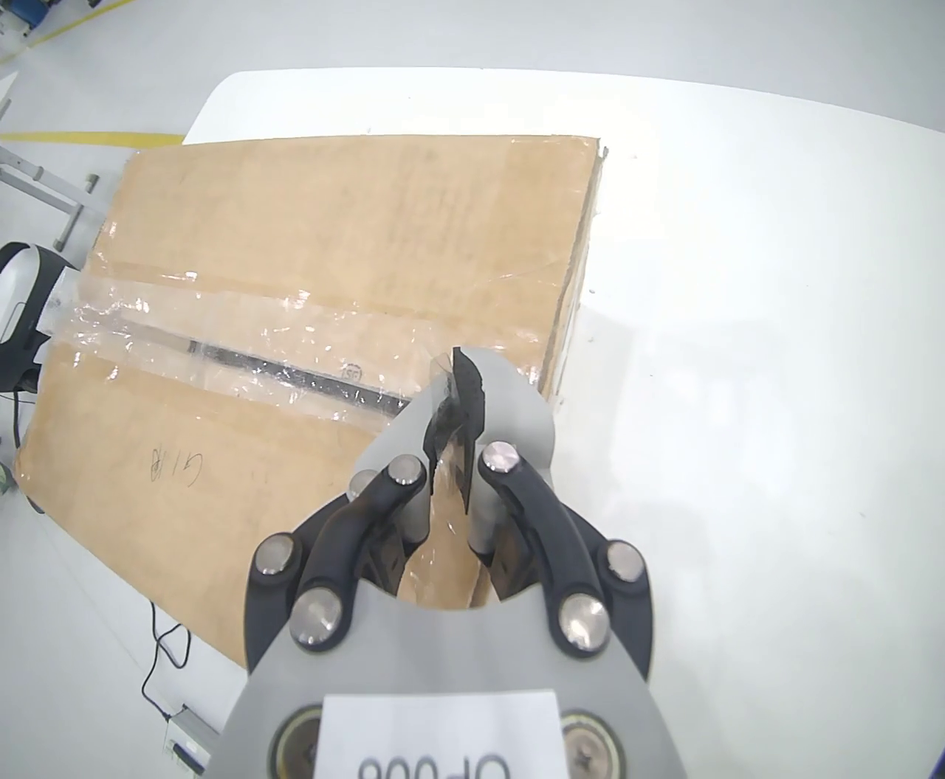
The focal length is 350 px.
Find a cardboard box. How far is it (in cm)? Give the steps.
Pixel: (329, 255)
Opposite edges: (192, 629), (399, 136)
Apparent size = sqrt((399 - 192)**2 + (629 - 136)**2) = 535 px
Physical size ~ 24.9 cm
Depth = focal length * physical size / apparent size = 350 * 24.9 / 535 = 16.3 cm
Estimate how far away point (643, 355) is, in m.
0.261
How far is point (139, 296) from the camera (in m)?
0.197
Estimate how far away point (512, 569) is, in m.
0.078
